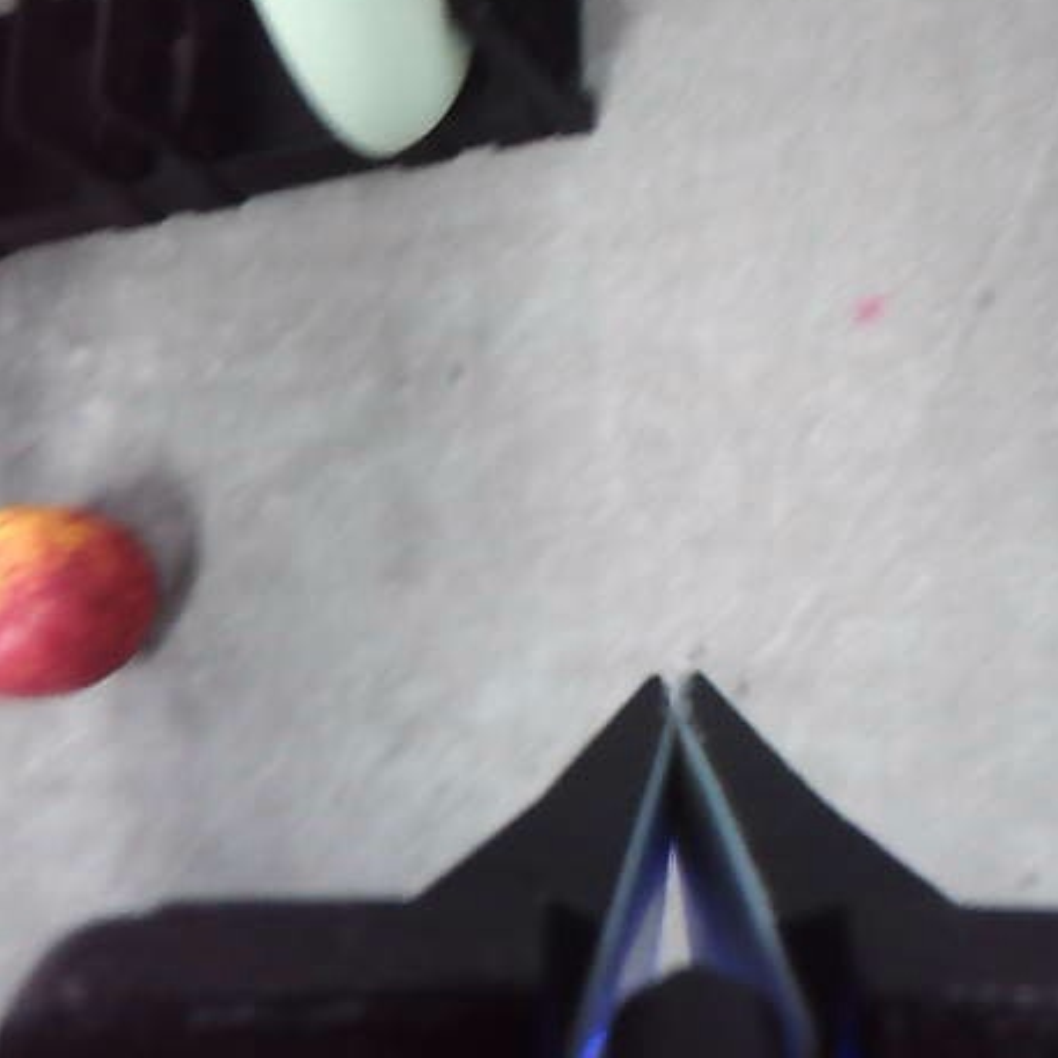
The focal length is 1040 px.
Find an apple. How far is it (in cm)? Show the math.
Location: (45, 603)
Opposite edges: (43, 508), (43, 695)
Apparent size = 695 - 508 = 187 px
Actual size ≈ 7.1 cm
Depth = focal length · actual size / apparent size = 1040 · 7.1 / 187 = 39.5 cm
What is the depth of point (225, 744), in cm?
41.6
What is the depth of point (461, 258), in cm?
40.7
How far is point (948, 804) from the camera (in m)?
0.32
